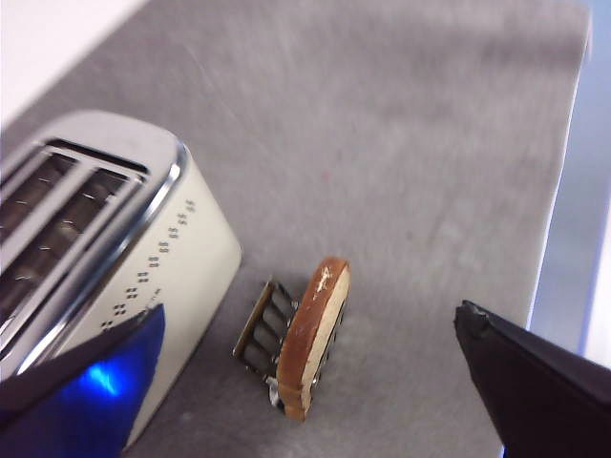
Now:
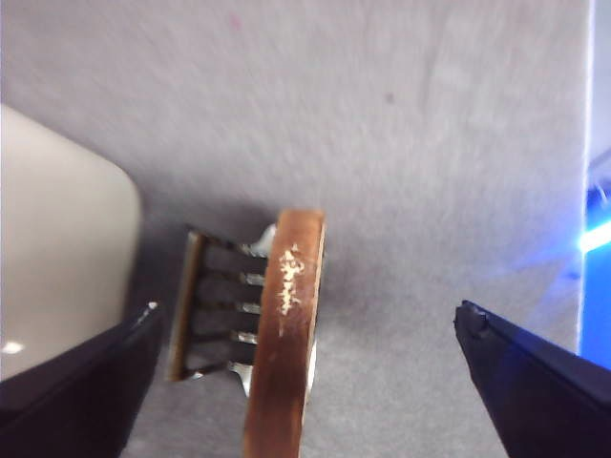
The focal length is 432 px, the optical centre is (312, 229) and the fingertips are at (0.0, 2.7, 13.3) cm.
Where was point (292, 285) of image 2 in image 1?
[324, 281]
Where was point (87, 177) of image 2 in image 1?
[219, 234]
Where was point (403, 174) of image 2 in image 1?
[408, 281]
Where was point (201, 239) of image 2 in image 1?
[274, 284]
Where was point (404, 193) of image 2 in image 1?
[406, 293]
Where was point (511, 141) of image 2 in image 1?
[483, 277]
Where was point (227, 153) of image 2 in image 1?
[300, 245]
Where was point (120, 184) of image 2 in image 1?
[236, 244]
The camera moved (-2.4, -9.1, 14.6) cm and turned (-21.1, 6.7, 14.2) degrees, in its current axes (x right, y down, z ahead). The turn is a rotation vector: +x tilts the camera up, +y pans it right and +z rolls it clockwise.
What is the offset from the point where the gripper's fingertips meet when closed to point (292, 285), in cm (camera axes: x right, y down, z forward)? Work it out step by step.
In image 1: (324, 281)
Lens distortion: small
Corrected for the turn = (324, 281) rotated by (21.1, -6.7, -14.2) degrees = (266, 123)
Disparity in y = 123 - 285 = -162 px
Pixels from centre = 123 - 229 = -106 px
Depth = (focal length · move down - pixels from centre · move ahead) / disparity = (432 · (-9.1) - (-106) · 14.6) / (-162) = (-3931.2 - (-1547.6)) / (-162) = -2383.6 / (-162) = 14.7 cm
Right of the camera = (x - centre x) · depth / focal length = (292 - 312) · 14.7 / 432 = -0.7 cm
Down from the camera = (y - centre y) · depth / focal length = (285 - 229) · 14.7 / 432 = 1.9 cm
From the fingertips = (right, down, depth) - fingertips = (-0.7, 1.9, 14.7) - (0.0, 2.7, 13.3) = (-0.7, -0.8, 1.4) cm
Would the fingertips close on that exact spot? no
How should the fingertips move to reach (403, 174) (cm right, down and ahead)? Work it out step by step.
In image 1: (408, 281)
Lens distortion: small
Corrected for the turn = (408, 281) rotated by (21.1, -6.7, -14.2) degrees = (348, 102)
Disparity in y = 102 - 174 = -72 px
Pixels from centre = 102 - 229 = -127 px
Depth = (focal length · move down - pixels from centre · move ahead) / disparity = (432 · (-9.1) - (-127) · 14.6) / (-72) = (-3931.2 - (-1854.2)) / (-72) = -2077 / (-72) = 28.8 cm
Right of the camera = (x - centre x) · depth / focal length = (403 - 312) · 28.8 / 432 = 6.1 cm
Down from the camera = (y - centre y) · depth / focal length = (174 - 229) · 28.8 / 432 = -3.7 cm
From the fingertips = (right, down, depth) - fingertips = (6.1, -3.7, 28.8) - (0.0, 2.7, 13.3) = (6.1, -6.4, 15.5) cm
Would the fingertips close on that exact spot? no
